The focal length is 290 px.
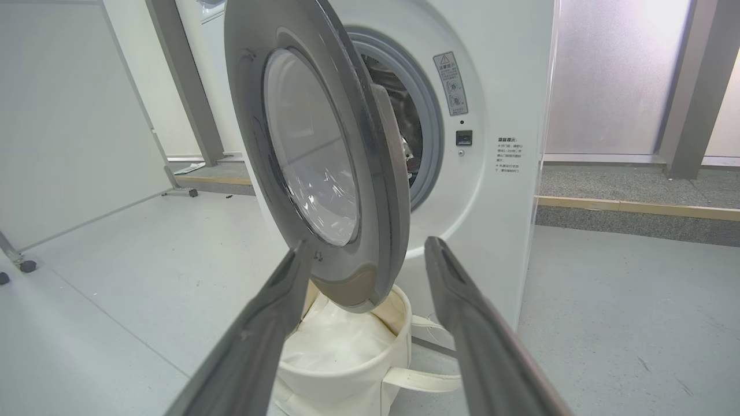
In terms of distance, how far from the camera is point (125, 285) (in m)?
1.096

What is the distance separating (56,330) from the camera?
2.959 ft

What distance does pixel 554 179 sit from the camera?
3.597 feet

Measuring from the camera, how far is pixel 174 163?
7.513 feet

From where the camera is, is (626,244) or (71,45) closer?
(626,244)

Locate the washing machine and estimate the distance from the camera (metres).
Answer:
(491, 104), 0.359 metres

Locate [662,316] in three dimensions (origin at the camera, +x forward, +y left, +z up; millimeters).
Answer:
(639, -705, -259)

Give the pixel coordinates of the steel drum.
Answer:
[404,115]

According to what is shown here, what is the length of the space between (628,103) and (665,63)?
0.162 m

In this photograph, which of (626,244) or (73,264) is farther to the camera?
(73,264)

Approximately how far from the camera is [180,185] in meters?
2.067

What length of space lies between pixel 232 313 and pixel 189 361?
17.3 centimetres

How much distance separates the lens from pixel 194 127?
6.654ft

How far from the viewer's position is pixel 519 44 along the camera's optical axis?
317mm

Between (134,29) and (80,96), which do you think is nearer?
(80,96)

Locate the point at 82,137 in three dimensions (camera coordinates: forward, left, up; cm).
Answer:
(157.8, 165.4, 41.2)

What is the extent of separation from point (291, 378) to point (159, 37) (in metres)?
2.224

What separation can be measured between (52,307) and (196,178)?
1.137m

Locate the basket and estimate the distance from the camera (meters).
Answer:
[348, 374], 0.392 meters

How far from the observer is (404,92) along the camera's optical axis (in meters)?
0.429
